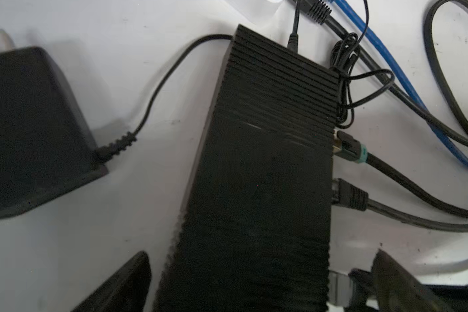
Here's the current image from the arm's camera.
the plug broader than 2.7 centimetres
Format: JSON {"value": false}
Please compute the straight-line distance between the switch at (263,163) and the plug at (338,287). Use centimeters. No need to be exact. Format: JSON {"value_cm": 7}
Give the depth of the switch relative to the camera. Use centimeters. No need to be exact. Format: JSON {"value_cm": 11}
Work out how far the counter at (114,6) is from the camera's viewpoint. Use centimeters. No need to be exact. Format: JSON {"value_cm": 12}
